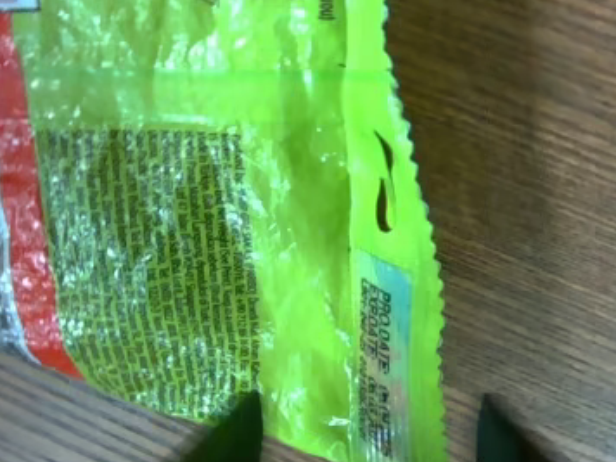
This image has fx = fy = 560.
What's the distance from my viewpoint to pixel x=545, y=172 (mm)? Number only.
102

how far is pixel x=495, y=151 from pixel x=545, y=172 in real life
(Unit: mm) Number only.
10

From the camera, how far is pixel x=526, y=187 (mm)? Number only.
104

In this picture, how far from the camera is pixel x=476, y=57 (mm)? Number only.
100

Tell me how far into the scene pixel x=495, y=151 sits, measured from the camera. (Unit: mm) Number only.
104

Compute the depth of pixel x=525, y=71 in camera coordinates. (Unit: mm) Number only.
98

